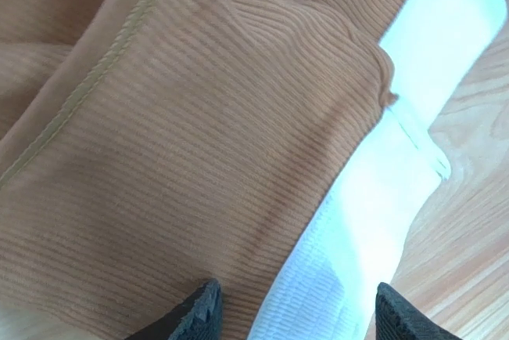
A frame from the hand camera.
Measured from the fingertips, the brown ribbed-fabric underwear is 0.07 m away.
